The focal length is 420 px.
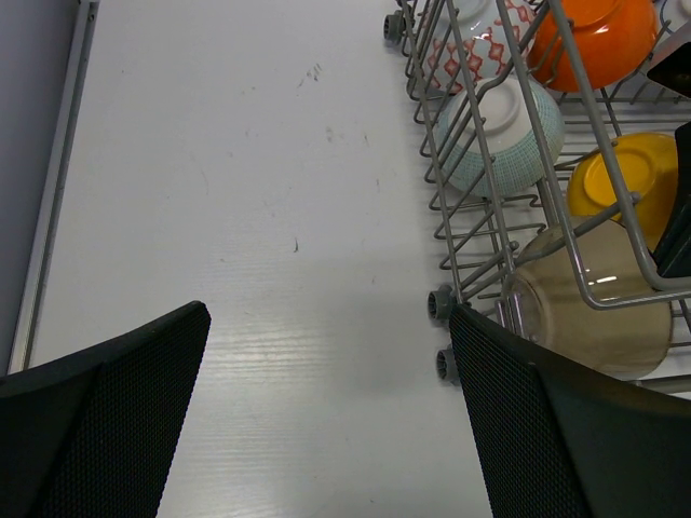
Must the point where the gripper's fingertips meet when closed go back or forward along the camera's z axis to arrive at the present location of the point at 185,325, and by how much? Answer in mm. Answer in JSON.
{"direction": "back", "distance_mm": 21}

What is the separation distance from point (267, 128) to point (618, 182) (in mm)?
352

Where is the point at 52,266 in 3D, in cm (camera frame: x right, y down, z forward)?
(-26.4, 0.4, 37.9)

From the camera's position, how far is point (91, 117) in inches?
17.13

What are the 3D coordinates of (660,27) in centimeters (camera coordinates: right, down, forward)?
(30.6, -22.6, 40.5)

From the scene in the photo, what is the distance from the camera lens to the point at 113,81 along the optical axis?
0.453m

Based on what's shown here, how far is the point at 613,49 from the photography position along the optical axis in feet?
1.256

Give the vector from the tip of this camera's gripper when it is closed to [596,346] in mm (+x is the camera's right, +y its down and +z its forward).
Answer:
(152, 32, 92)

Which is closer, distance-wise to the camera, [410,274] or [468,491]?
[468,491]

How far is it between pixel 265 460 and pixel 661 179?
1.231 feet

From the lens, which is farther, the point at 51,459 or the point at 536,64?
the point at 536,64

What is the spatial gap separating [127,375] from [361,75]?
1.506 ft

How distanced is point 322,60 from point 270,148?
13.3 centimetres

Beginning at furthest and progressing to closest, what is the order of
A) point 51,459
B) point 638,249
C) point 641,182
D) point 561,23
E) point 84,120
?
point 84,120
point 641,182
point 561,23
point 638,249
point 51,459

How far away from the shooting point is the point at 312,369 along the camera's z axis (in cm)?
36.5

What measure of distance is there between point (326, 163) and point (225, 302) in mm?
174

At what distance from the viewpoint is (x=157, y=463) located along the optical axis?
0.111 meters

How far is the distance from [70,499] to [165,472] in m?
0.042

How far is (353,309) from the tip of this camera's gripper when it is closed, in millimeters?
239

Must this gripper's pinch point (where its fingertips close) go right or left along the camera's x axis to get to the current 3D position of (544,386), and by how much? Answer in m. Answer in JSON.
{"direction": "right", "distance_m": 0.045}

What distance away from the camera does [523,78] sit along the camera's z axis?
0.232 m

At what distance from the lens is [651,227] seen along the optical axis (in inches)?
12.59

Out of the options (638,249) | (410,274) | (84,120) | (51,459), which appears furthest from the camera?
(84,120)

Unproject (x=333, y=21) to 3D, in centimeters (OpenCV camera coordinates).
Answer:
(-1.3, -29.1, 50.8)

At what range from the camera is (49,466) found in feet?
0.233

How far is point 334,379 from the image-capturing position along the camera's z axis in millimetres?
364

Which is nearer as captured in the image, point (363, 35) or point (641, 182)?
point (641, 182)
